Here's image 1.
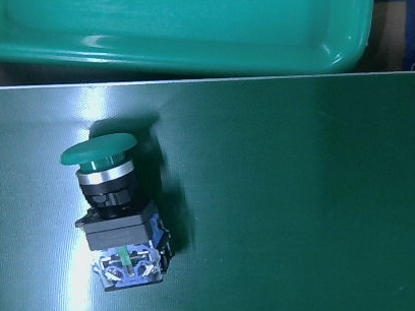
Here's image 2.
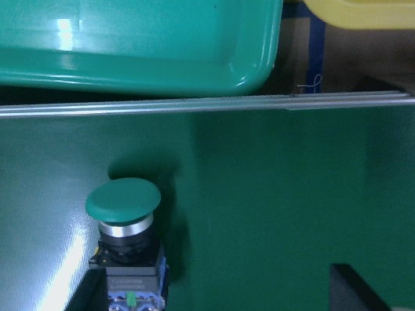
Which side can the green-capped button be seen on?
left
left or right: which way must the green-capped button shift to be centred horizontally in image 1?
right
